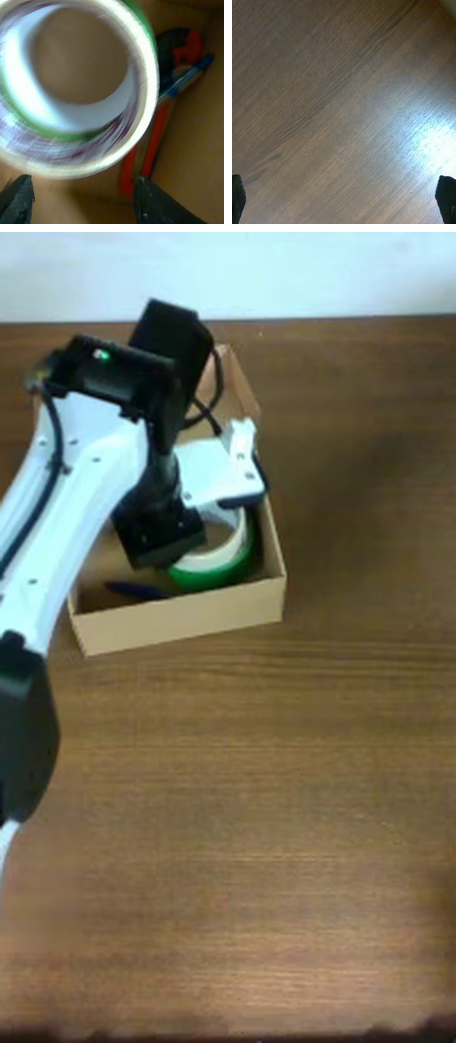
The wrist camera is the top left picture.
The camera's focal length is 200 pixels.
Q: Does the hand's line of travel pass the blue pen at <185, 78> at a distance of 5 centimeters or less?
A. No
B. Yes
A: A. No
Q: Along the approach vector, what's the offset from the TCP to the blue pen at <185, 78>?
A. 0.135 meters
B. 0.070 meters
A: B. 0.070 meters
